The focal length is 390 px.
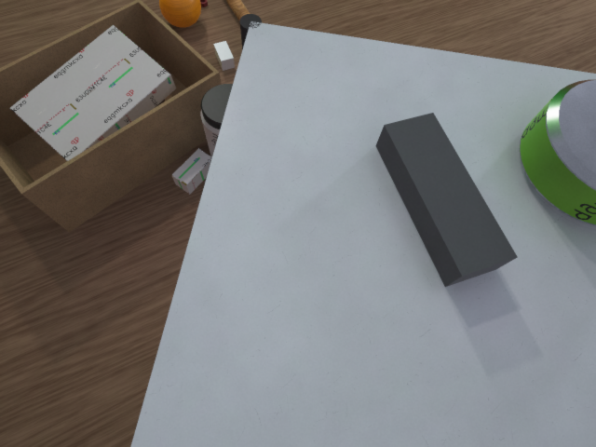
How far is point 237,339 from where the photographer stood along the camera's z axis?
7.59 inches

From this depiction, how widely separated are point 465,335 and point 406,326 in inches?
1.19

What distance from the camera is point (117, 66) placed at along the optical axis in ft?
1.817

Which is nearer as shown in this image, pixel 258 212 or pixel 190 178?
pixel 258 212

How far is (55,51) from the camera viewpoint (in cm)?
57.8

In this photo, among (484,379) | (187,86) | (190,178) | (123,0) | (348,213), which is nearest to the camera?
(484,379)

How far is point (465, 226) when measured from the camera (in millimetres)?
202

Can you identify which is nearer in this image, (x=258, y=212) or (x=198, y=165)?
(x=258, y=212)

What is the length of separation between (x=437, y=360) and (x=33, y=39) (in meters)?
0.877

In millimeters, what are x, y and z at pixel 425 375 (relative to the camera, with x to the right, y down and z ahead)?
(62, 74, 191)

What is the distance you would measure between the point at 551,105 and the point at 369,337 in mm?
167

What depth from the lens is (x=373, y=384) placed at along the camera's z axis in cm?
18.8

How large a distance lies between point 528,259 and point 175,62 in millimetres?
625

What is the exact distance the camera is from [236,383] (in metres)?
0.185

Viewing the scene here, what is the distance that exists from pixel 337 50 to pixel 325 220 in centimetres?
13.2

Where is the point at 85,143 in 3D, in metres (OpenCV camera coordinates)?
(-0.285, -0.107, 0.525)

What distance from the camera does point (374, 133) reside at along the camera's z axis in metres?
0.248

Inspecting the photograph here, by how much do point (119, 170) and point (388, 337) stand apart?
0.493 m

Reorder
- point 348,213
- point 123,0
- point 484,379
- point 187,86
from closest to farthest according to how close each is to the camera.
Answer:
point 484,379, point 348,213, point 187,86, point 123,0

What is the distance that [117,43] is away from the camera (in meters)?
0.562

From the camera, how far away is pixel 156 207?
1.984 ft

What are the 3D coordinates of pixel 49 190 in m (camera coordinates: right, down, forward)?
(-0.315, -0.042, 0.498)

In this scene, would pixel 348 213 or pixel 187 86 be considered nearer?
pixel 348 213
